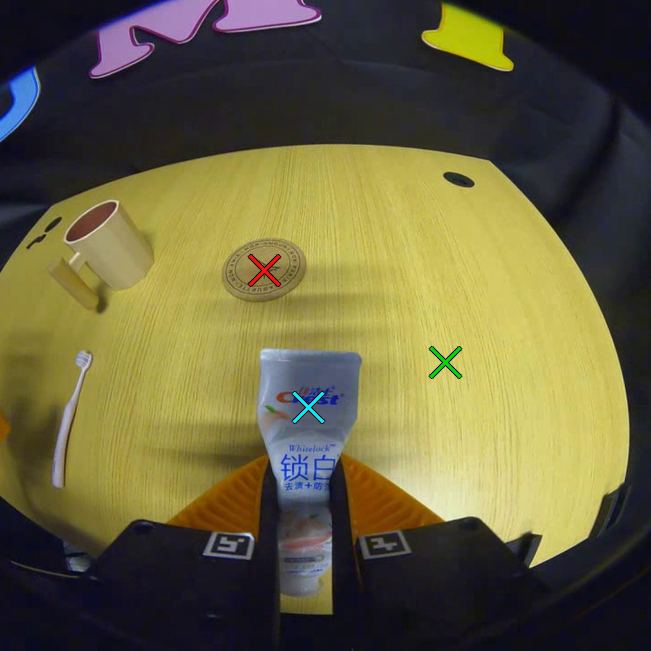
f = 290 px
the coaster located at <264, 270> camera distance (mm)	300
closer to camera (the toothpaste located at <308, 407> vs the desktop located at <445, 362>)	toothpaste
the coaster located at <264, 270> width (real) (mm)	90
